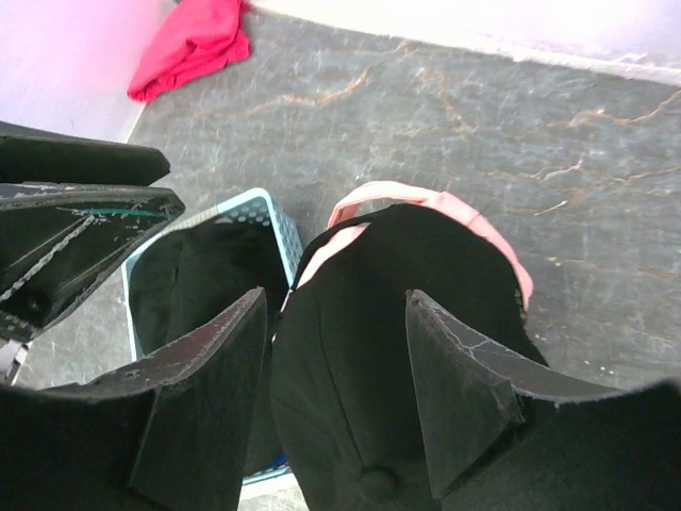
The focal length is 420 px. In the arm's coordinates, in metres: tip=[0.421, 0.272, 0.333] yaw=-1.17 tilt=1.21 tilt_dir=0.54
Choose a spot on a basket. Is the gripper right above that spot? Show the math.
Basket: at (251, 207)
Where the gripper would land: (376, 325)
Error right in the picture ~ -0.186 m
Error up in the picture ~ 0.164 m
Picture right, in the arm's axes = (cos(yaw), sin(yaw)) = (cos(-1.17), sin(-1.17)) = (0.390, -0.921)
Picture up, in the arm's axes = (-sin(yaw), cos(yaw)) = (0.921, 0.390)
Move = error right * picture right + error up * picture up = -0.186 * (0.390, -0.921) + 0.164 * (0.921, 0.390) = (0.079, 0.235) m
Target = tip + move = (0.421, 0.272) + (0.079, 0.235) = (0.500, 0.507) m
Distance to move = sqrt(0.079**2 + 0.235**2) = 0.248 m
Lined up (within 0.02 m)? 0.248 >= 0.02, so no
